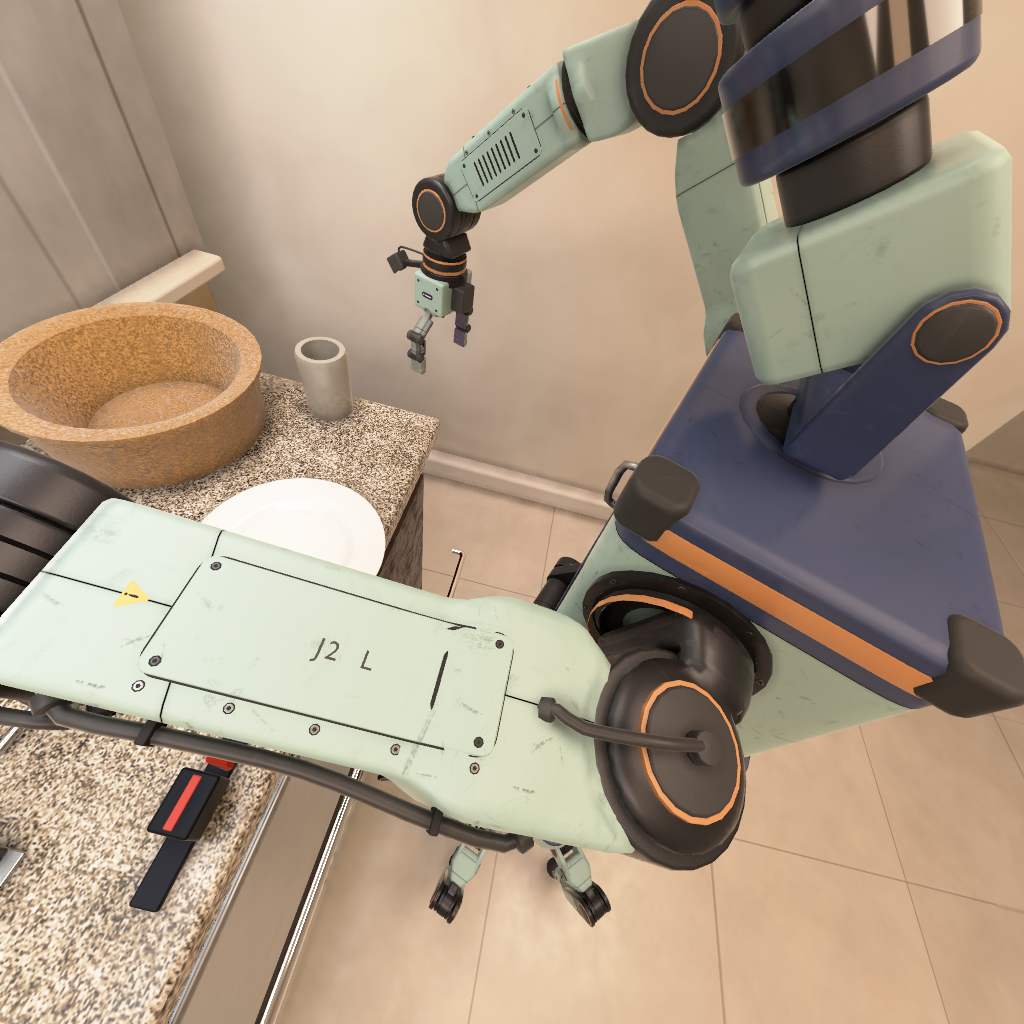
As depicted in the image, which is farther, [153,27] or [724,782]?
[153,27]

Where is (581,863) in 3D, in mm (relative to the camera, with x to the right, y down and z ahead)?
(168, 851, 1042)

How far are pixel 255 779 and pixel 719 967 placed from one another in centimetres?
141.4

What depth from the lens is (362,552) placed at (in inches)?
28.31

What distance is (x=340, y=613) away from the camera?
0.198m

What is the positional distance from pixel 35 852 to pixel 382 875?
0.954 m

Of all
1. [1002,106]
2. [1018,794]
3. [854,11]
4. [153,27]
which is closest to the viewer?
[854,11]

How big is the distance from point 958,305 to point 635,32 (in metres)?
0.363

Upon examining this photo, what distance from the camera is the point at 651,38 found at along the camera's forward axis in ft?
1.147

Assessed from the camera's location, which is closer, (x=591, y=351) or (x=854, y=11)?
(x=854, y=11)

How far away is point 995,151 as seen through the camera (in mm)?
168

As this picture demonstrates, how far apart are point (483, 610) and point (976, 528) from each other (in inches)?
12.30

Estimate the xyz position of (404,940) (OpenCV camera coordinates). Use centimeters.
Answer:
(-27.3, 109.0, 109.4)

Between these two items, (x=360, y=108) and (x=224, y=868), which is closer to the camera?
(x=224, y=868)

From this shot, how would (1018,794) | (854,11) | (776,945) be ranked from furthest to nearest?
(1018,794) > (776,945) > (854,11)

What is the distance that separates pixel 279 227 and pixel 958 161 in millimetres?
1695

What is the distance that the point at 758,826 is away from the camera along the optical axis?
1.388 meters

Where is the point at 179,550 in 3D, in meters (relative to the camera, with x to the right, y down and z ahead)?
(-0.148, 0.017, 0.192)

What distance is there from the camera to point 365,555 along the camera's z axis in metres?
0.716

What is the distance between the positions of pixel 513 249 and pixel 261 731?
1428 millimetres

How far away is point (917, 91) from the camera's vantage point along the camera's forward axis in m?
0.170

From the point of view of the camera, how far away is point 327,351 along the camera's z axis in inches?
34.33

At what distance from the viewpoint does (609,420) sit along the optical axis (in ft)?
5.554
